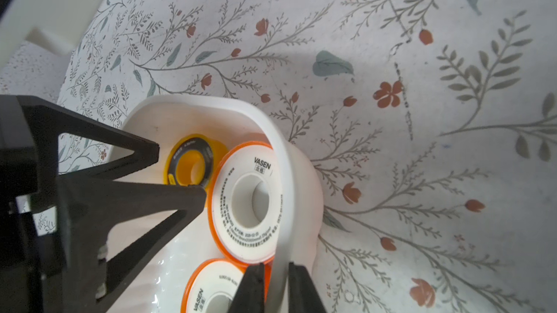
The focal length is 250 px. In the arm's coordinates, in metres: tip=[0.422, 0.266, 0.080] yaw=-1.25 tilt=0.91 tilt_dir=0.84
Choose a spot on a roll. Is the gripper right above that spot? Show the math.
Roll: pixel (245, 192)
Going straight down, the gripper lands at: (277, 280)
Offset right in the picture: about -0.052 m
Offset up in the picture: about 0.037 m
Picture right, in the arm's axes = (cos(yaw), sin(yaw)) = (cos(-1.25), sin(-1.25)) = (0.315, -0.949)
Picture up, in the arm's axes = (-sin(yaw), cos(yaw)) = (0.949, 0.315)
Move = offset right * picture right + offset up * picture up = -0.052 * (0.315, -0.949) + 0.037 * (0.949, 0.315) = (0.019, 0.061) m
New position = tip + move = (0.422, 0.266) + (0.019, 0.061) = (0.441, 0.327) m
Distance to move = sqrt(0.019^2 + 0.061^2) = 0.064 m
Lined up (within 0.02 m)? 0.064 >= 0.02, so no
